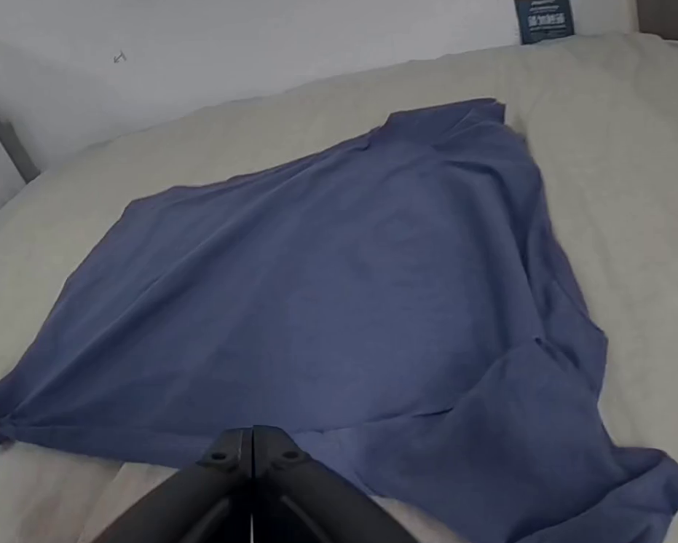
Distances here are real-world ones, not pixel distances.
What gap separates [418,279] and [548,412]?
172mm

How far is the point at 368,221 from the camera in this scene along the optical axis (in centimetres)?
46.0

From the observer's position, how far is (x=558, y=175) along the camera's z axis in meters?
0.44

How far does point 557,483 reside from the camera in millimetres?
214

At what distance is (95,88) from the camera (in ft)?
3.79

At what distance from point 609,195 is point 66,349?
635 mm

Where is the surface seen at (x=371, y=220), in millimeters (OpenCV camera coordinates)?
(37, -56, 462)

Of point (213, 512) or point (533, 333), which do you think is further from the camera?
point (533, 333)

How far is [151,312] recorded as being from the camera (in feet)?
1.38

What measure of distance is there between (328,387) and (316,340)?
0.05 meters

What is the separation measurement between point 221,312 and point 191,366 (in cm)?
7.1

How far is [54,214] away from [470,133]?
0.86 meters

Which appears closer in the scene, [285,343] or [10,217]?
[285,343]

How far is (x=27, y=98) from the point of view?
1.16 m

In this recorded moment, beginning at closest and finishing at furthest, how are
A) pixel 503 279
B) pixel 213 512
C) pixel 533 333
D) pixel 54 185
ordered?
pixel 213 512
pixel 533 333
pixel 503 279
pixel 54 185

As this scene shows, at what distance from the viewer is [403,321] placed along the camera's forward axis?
0.35m

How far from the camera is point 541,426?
241 mm

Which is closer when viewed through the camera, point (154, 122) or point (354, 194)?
point (354, 194)

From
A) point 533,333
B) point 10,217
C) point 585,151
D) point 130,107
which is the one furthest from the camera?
point 130,107

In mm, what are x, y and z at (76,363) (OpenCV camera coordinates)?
(-274, 101, 369)

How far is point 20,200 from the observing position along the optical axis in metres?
0.99

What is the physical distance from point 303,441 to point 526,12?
1223mm

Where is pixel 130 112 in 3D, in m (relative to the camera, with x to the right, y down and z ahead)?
(-0.693, -0.552, 1.217)
